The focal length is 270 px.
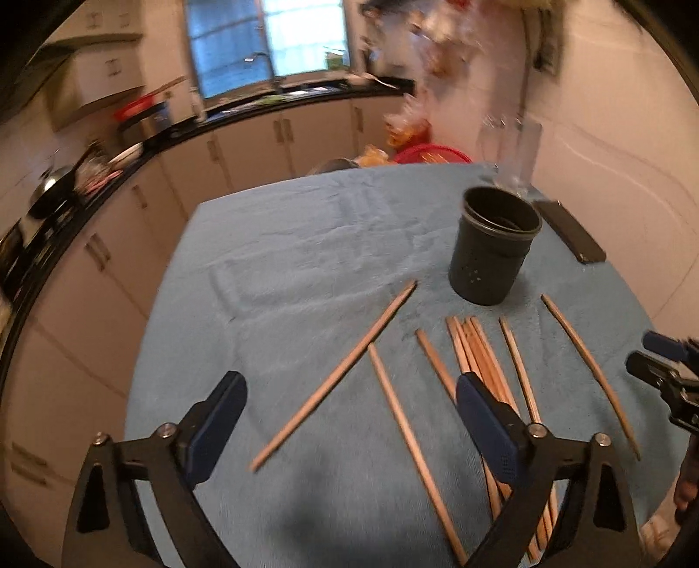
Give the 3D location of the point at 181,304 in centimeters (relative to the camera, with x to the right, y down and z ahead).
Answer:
(-21.1, 0.5, 29.0)

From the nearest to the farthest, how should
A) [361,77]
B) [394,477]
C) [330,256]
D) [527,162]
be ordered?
[394,477], [330,256], [527,162], [361,77]

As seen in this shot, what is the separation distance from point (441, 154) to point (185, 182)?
4.337 feet

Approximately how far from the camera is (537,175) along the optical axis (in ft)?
1.72

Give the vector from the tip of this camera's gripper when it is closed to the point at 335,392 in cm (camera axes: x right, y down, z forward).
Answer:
(-1.1, 4.1, 8.2)

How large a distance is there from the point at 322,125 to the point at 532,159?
3.658 ft

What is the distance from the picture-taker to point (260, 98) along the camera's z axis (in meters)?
1.32

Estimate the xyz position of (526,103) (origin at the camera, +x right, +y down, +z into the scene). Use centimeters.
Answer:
(46.7, -51.6, 44.3)

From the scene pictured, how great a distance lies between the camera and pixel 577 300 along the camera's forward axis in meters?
0.25

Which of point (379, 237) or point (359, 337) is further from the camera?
point (379, 237)

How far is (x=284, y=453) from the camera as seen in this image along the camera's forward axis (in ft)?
0.59

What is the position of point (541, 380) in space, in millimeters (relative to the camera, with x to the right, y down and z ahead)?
(179, 75, 196)

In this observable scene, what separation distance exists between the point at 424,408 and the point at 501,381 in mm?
74

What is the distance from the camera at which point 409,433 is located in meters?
0.18

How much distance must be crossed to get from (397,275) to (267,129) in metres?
1.26

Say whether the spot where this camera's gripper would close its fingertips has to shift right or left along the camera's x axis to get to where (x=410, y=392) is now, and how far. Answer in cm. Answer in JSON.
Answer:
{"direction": "right", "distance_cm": 5.1}

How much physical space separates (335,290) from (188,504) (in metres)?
0.25

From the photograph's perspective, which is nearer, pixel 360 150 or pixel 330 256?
pixel 330 256

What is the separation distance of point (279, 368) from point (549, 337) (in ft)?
0.90

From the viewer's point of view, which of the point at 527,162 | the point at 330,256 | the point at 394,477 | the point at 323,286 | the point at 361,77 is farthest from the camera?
the point at 361,77

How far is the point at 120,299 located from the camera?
30.22 inches

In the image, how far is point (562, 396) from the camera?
18.1 centimetres

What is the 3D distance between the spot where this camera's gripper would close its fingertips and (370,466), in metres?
0.10

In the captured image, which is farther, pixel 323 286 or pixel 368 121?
pixel 368 121

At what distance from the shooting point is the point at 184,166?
1133 mm

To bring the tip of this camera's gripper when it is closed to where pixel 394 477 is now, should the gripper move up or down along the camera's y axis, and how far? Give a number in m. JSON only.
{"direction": "down", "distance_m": 0.095}

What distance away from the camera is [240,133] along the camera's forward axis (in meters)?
1.09
